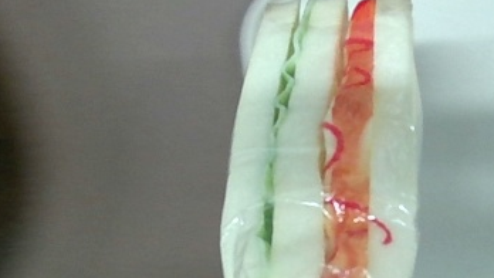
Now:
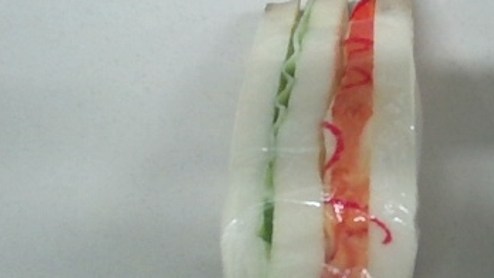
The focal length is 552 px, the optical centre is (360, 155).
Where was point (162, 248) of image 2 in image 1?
[455, 227]
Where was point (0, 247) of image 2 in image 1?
hidden
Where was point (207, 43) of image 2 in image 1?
out of view
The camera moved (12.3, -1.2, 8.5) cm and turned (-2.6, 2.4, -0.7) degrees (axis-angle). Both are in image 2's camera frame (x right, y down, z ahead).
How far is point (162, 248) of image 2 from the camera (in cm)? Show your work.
Same point in image 1: (455, 227)
Lens distortion: small
With the camera's turn undone = (455, 227) rotated by (2.6, -2.4, 0.7) degrees = (430, 202)
Shift in x = 430 - 162 = 268 px
Pixels from centre = 430 - 360 = 70 px
Depth = (focal length * move right - pixels from centre * move ahead) / shift = (552 * 12.3 - 70 * 8.5) / 268 = (6789.6 - 595) / 268 = 6194.6 / 268 = 23.1 cm
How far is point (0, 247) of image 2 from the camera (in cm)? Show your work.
Same point in image 1: hidden, so can't triangulate
Depth by eye ~ 23.6 cm
